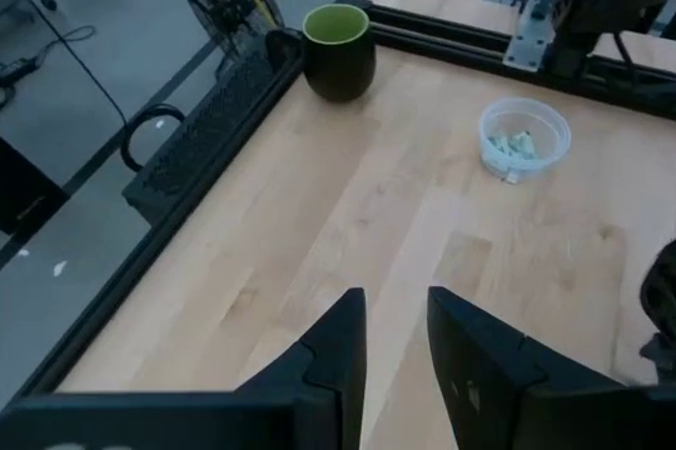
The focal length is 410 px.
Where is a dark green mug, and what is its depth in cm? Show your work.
Pixel: (336, 26)
Endpoints: (304, 54), (375, 51)
Apparent size = sqrt((375 - 304)^2 + (54 - 51)^2) = 71 px
Actual size: about 9.2 cm
Depth = focal length * actual size / apparent size = 410 * 9.2 / 71 = 53.1 cm
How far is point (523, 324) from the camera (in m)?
0.41
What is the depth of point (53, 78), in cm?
195.8
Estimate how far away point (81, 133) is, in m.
1.76
